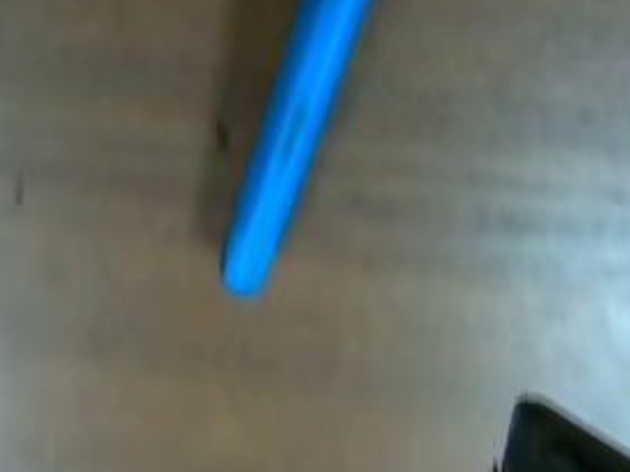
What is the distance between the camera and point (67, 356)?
around 19.0 centimeters

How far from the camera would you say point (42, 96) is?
around 14.9 centimeters

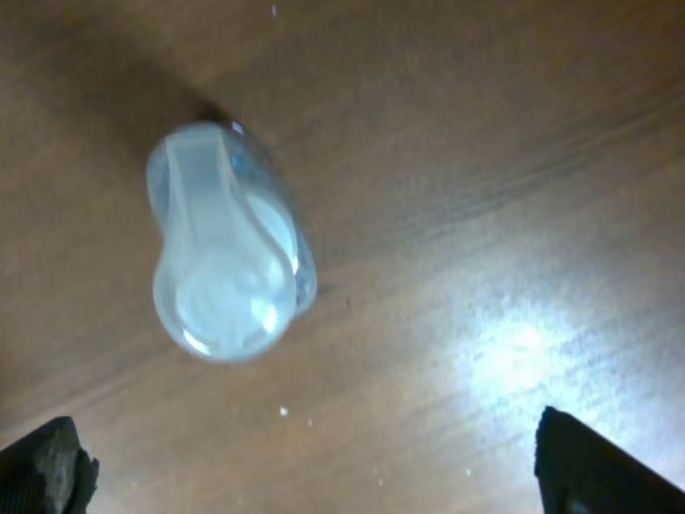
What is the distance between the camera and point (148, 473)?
around 32.3 centimeters

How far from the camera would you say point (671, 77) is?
around 30.5 centimeters

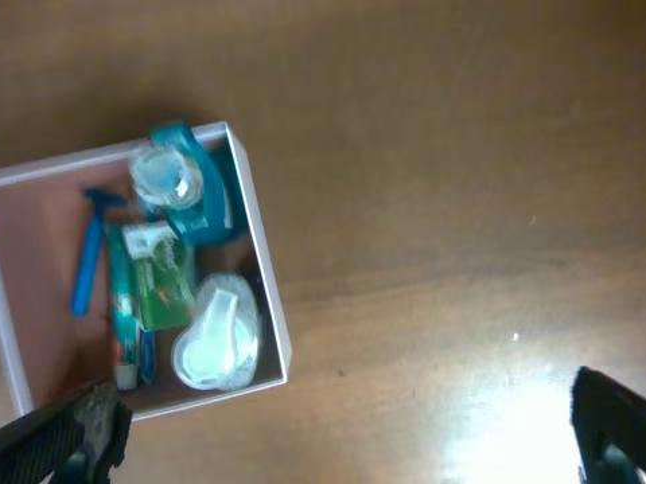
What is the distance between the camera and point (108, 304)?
around 40.4 centimeters

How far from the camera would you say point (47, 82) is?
around 40.2 centimeters

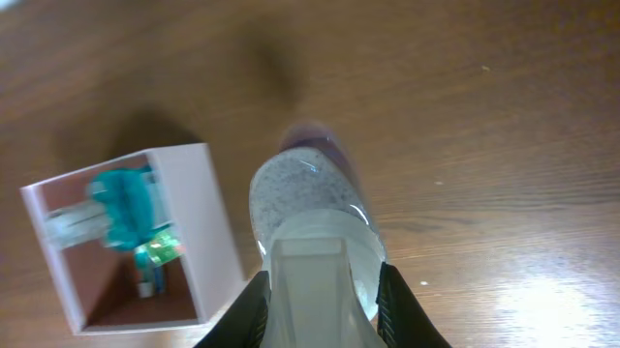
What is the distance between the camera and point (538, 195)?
around 30.2 centimeters

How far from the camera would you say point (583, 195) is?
around 29.2 centimeters

